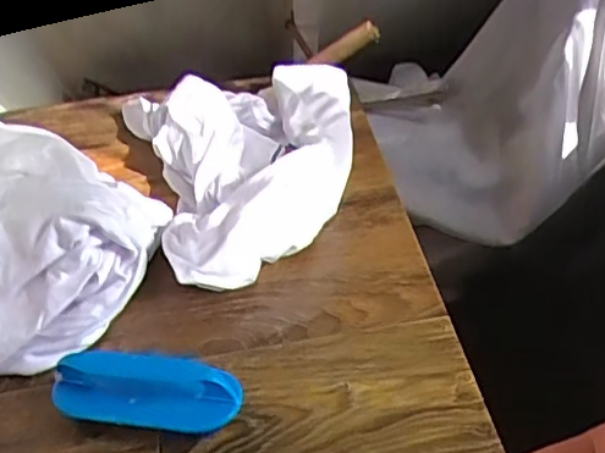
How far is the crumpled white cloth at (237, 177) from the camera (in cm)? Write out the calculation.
Edge pixels: (124, 123), (351, 123)
True size across the view ≈ 22.2 cm
Size in pixels = 351 - 124 = 227 px
Focal length ≈ 710 px
Distance from the camera = focal length × true size / size in pixels = 710 × 22.2 / 227 = 69.4 cm
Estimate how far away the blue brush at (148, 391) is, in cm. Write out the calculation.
Edge pixels: (54, 378), (242, 402)
True size across the view ≈ 12.7 cm
Size in pixels = √((242 - 54)² + (402 - 378)²) = 190 px
Distance from the camera = focal length × true size / size in pixels = 710 × 12.7 / 190 = 47.5 cm
